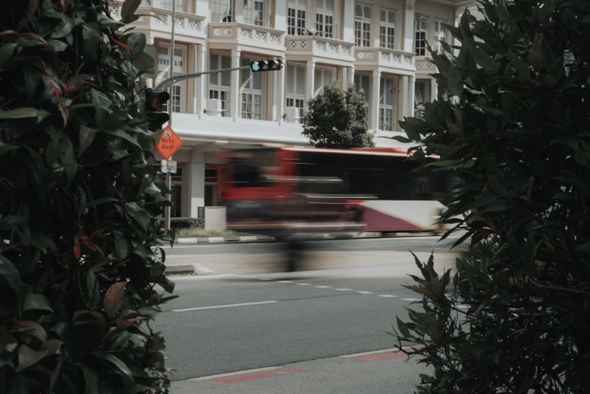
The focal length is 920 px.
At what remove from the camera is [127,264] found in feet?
8.35

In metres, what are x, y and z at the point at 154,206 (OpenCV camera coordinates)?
(-0.41, 0.03, 2.64)

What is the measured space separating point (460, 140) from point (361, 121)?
125ft

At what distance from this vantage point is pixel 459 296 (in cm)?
394

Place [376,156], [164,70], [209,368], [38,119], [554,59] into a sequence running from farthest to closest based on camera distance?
[164,70] → [376,156] → [209,368] → [554,59] → [38,119]

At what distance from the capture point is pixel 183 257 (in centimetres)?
2108

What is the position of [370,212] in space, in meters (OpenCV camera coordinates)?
(2.40, 0.50, 29.04)

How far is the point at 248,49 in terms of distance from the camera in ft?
139

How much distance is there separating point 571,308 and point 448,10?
5234cm

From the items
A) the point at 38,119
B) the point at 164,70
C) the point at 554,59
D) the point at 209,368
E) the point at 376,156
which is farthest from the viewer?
the point at 164,70

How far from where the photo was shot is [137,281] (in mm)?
2584

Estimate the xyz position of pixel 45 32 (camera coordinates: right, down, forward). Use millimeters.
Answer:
(-650, -427, 2380)

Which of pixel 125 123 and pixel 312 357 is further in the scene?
pixel 312 357

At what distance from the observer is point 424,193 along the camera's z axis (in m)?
30.8

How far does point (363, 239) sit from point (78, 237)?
89.1 ft

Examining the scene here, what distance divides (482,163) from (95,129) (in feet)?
5.55

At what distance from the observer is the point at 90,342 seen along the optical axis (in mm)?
2345

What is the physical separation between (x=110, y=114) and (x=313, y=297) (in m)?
11.6

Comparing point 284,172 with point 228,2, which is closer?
point 284,172

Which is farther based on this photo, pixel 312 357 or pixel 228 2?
pixel 228 2

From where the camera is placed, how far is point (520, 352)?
362cm

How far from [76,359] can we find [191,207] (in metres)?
39.8

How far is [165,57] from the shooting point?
134 feet
